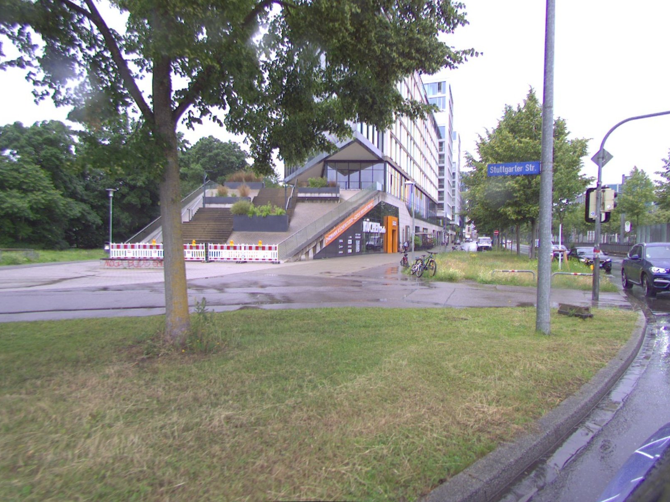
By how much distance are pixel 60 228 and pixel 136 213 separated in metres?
11.5

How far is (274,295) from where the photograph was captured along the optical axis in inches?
440

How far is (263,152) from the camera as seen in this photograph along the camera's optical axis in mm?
8594

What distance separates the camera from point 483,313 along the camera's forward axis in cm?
899

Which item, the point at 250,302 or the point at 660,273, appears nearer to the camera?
the point at 250,302

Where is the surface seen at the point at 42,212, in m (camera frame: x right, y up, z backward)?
(-26.26, 3.35, -36.06)

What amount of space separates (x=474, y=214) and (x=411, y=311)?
3045 centimetres

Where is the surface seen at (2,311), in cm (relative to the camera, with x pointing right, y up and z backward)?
(-694, -122, -836)

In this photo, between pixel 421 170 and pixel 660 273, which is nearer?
pixel 660 273

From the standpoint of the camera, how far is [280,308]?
896 cm

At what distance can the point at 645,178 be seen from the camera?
42751 mm

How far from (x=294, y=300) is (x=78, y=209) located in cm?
3637

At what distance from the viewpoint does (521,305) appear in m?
10.0

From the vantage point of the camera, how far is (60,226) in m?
38.0

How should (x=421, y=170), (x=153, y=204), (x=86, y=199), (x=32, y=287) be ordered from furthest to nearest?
(x=421, y=170) > (x=153, y=204) > (x=86, y=199) > (x=32, y=287)

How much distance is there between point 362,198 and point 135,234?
2968 cm

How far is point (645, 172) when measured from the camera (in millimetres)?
42569

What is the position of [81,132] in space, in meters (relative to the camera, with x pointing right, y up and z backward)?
(-3.36, 1.51, -5.34)

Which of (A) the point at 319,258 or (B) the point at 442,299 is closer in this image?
(B) the point at 442,299

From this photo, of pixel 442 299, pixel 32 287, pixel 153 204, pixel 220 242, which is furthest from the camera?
pixel 153 204

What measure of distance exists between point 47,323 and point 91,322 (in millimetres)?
701

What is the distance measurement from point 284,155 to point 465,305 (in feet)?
18.1

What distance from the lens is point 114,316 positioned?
777 cm
